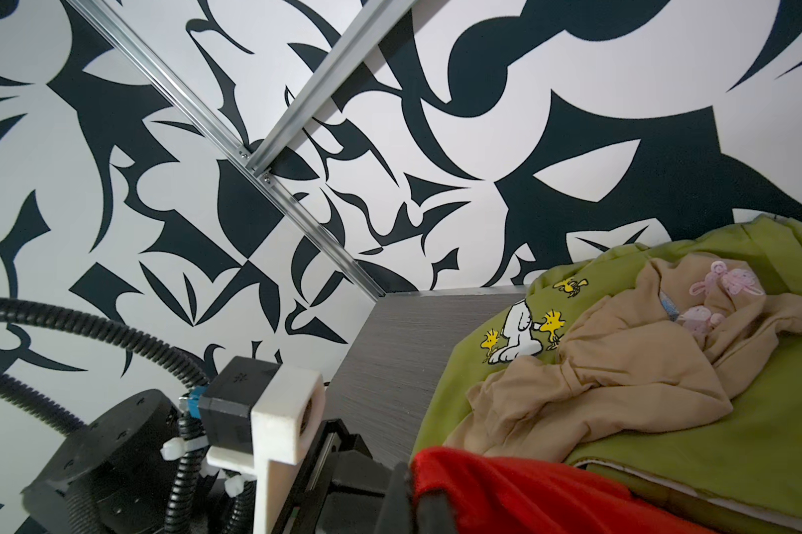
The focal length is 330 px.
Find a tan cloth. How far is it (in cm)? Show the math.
Location: (605, 389)
Endpoints: (586, 310), (673, 431)
Size in pixels = √((673 - 586)² + (431 - 310)²) = 149 px
Actual size ≈ 14.4 cm
Distance = focal length · actual size / size in pixels = 330 · 14.4 / 149 = 31.9 cm
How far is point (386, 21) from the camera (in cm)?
33.5
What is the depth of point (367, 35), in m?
0.36
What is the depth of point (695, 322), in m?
0.29
